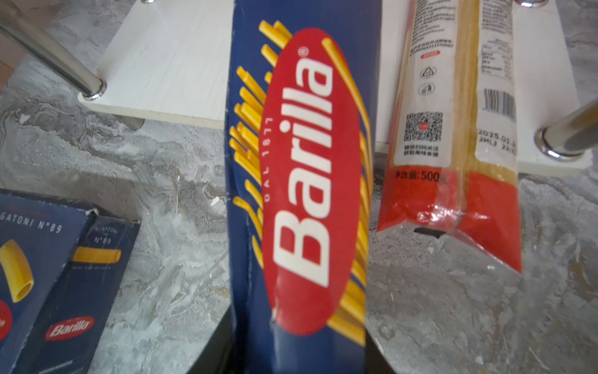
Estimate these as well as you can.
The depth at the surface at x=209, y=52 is 24.7 cm.
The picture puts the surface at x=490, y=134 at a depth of 14.0 cm.
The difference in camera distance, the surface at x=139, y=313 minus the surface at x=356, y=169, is 16.3 cm.
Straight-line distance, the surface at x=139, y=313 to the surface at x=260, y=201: 25.4 cm.
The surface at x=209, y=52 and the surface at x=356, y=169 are 25.8 cm apart.
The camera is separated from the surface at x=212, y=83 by 23.0 cm.
